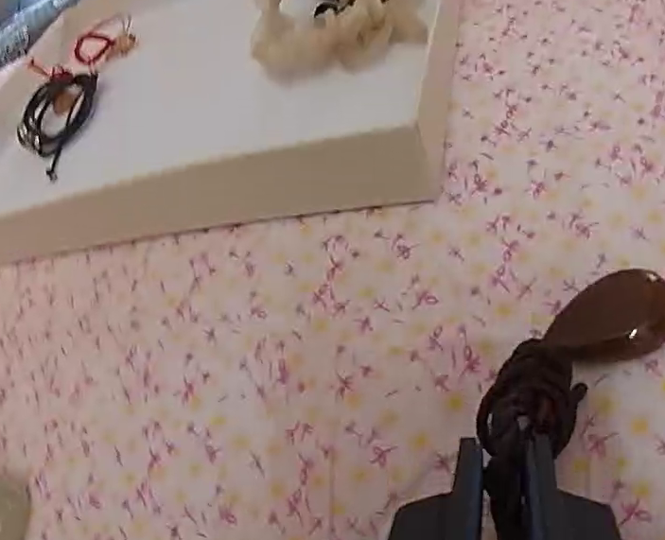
<question>Is the separation between the spot at pixel <533, 93> and the camera under 9 centimeters? (yes/no)</question>
<answer>No.</answer>
<question>What distance is the brown oval pendant at <619, 316> from the camera at? In centimetres, please. No need to be exact. Leave out the unit.</question>
<answer>13</answer>
<question>Estimate how far from the lens the spot at pixel <155, 252> is. In centimetres, please. No need to be exact. Leave out the unit.</question>
<answer>23</answer>
<question>please estimate depth for the spot at pixel <290, 210>
In centimetres, please. No need to be exact. Leave out the unit.</question>
<answer>21</answer>
<question>How far is the spot at pixel <149, 185> from me, looking through this camera? In centimetres, please. No need to be exact. Leave out the unit.</question>
<answer>21</answer>
<question>Is the spot at pixel <288, 423> nearer the camera than the spot at pixel <640, 372>, or is it the reverse?</question>
<answer>spot at pixel <640, 372></answer>
<question>Estimate the distance from the camera to the spot at pixel <397, 184>. In centimetres, please. No need to be exact. Leave out the unit.</question>
<answer>19</answer>
